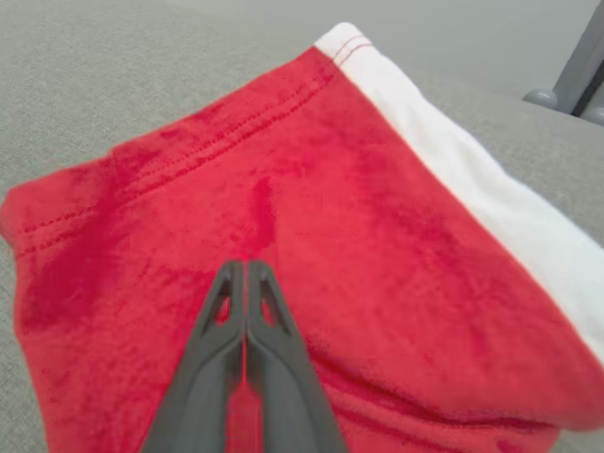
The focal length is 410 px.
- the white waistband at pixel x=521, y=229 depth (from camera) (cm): 11
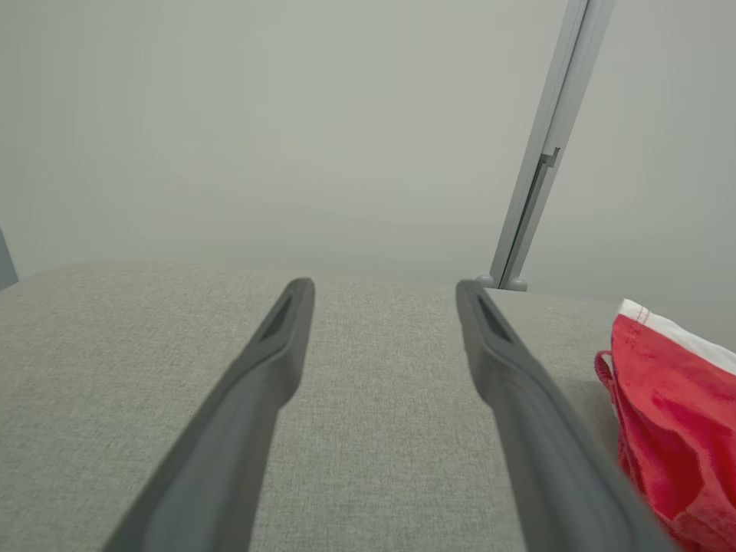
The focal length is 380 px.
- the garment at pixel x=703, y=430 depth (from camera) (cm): 21
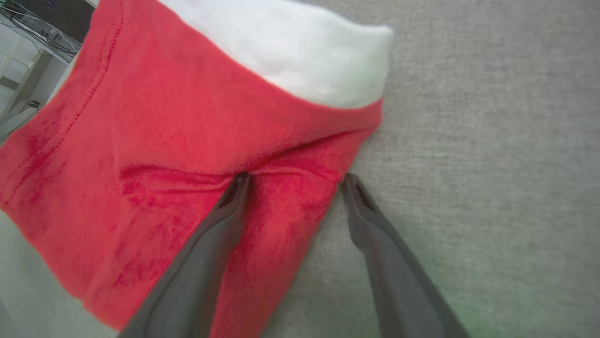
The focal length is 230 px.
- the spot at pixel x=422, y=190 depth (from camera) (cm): 9
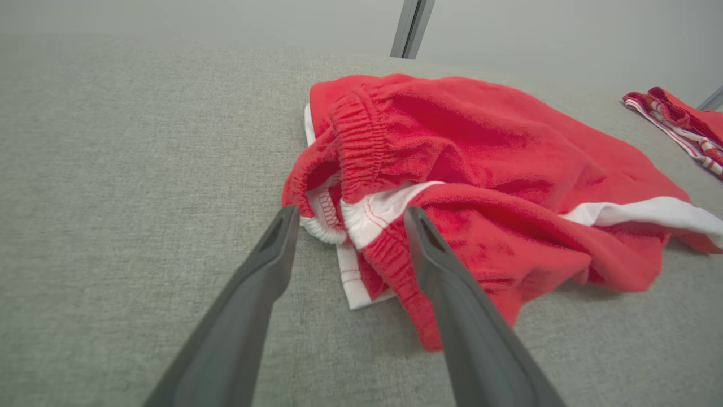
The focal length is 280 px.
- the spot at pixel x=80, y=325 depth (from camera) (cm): 11
